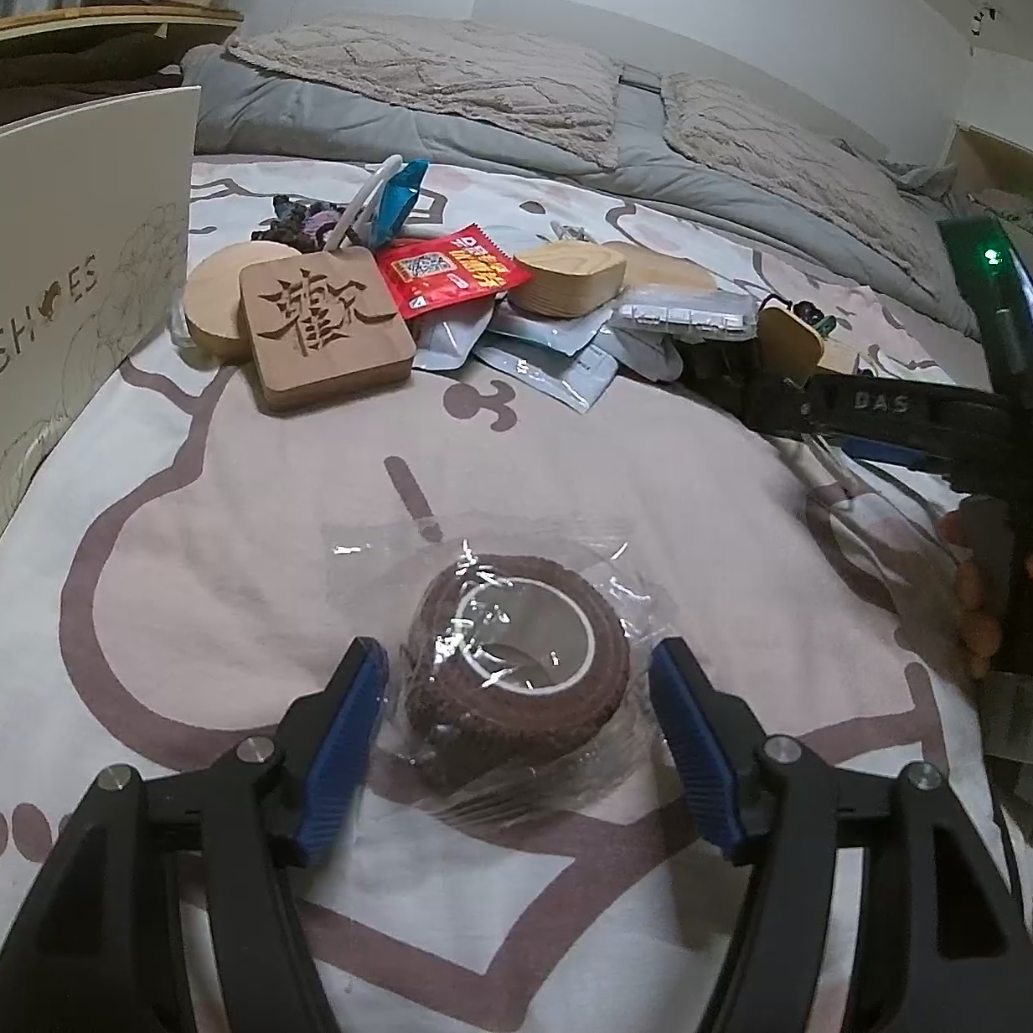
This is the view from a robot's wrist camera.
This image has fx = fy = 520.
Estimate the distance between the camera and the roll at 517,653.
[a] 6.7 cm [b] 9.9 cm
=> [b]
Estimate the distance between the camera and the red packet.
[a] 22.0 cm [b] 12.2 cm [c] 6.8 cm [d] 39.5 cm
=> [a]
Depth-wise, the bed sheet at 153,607 or the round wooden lid at 214,286: which comes first?
[a] the bed sheet [b] the round wooden lid
=> [a]
how far is it the roll at 517,653 to the bed sheet at 153,607
[a] 9.2 cm [b] 5.5 cm
=> [a]
